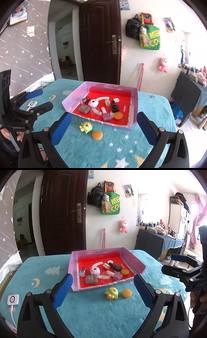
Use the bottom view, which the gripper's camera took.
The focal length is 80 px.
Q: Depth ordering question: the orange disc at <125, 271> in front of the surface at <119, 225> relative to the camera? True or false?
A: true
Q: please estimate depth for the black bottle at <115, 267>
No need to be exact.
A: 37 centimeters
Q: How far does the grey compact case at <91, 279> lie from the point of view of this shot? No need to be exact.
A: 29 centimeters
Q: What depth would a depth sensor at the camera report for the gold studded cylinder at <106, 266>? No need to be exact.
A: 38 centimeters
Q: Between the gold studded cylinder at <106, 266> and the surface at <131, 263>, how far is it? No need to be exact.
A: 14 centimeters
